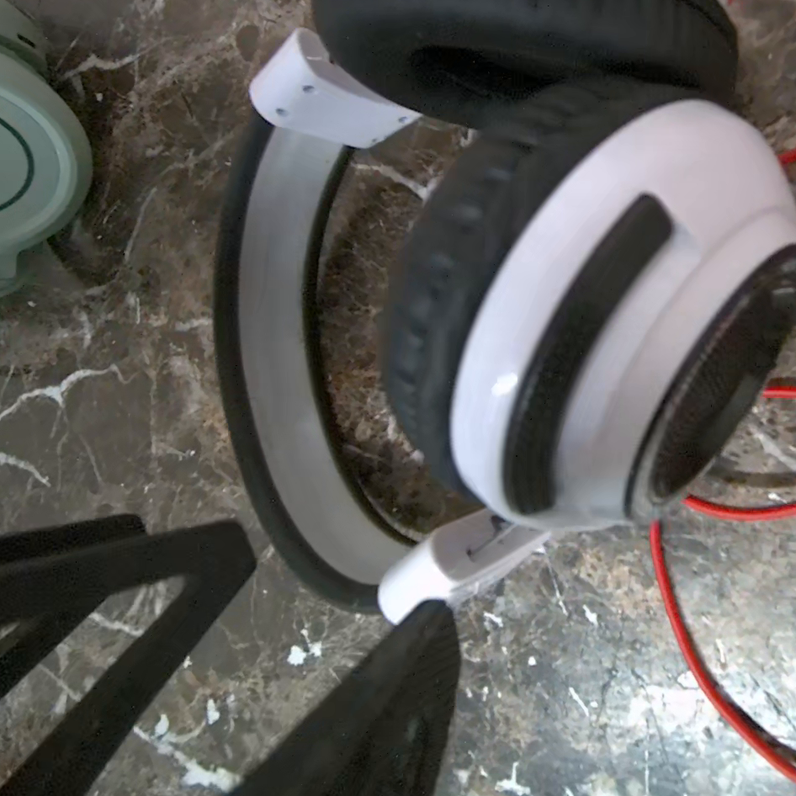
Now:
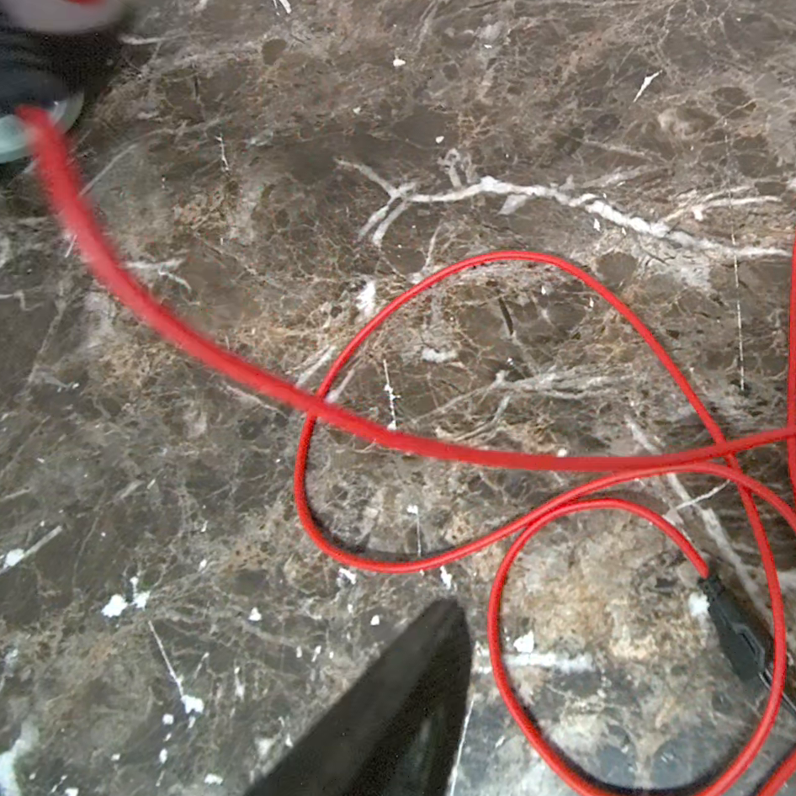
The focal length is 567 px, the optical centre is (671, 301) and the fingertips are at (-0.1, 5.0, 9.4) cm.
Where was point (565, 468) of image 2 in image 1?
[692, 495]
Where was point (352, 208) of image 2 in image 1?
[385, 220]
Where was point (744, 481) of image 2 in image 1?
out of view
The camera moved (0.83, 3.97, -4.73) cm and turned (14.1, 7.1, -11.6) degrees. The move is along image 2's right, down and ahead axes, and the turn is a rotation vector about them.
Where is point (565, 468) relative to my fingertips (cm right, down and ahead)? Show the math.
Same point in image 1: (692, 495)
Lens distortion: small
With the camera's turn undone = (692, 495) rotated by (-14.1, -7.1, 11.6) degrees = (559, 663)
Disparity in y = 663 − 468 = 195 px
Pixels from centre = 663 − 301 = 362 px
Depth = (focal length × move down − pixels from centre × move ahead) ÷ disparity = (567 × 3.97 − 362 × (-4.73)) ÷ 195 = (2250.99 − (-1712.26)) ÷ 195 = 3963.25 ÷ 195 = 20.3 cm
Right of the camera ≈ -3.8 cm
Down from the camera ≈ 5.6 cm
Offset = (right, down, depth) − fingertips = (-3.8, 5.6, 20.3) − (-0.1, 5.0, 9.4) = (-3.7, 0.6, 10.9) cm
Between the fingers? no
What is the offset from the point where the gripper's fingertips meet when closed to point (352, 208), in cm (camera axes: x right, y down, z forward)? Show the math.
Same point in image 1: (385, 220)
Lens distortion: small
With the camera's turn undone = (385, 220) rotated by (-14.1, -7.1, 11.6) degrees = (307, 292)
Disparity in y = 292 − 208 = 84 px
Pixels from centre = 292 − 301 = -9 px
Depth = (focal length × move down − pixels from centre × move ahead) ÷ disparity = (567 × 3.97 − (-9) × (-4.73)) ÷ 84 = (2250.99 − 42.57) ÷ 84 = 2208.42 ÷ 84 = 26.3 cm
Right of the camera ≈ -14.8 cm
Down from the camera ≈ -4.0 cm
Offset = (right, down, depth) − fingertips = (-14.8, -4.0, 26.3) − (-0.1, 5.0, 9.4) = (-14.7, -9.0, 16.9) cm
Between the fingers? no
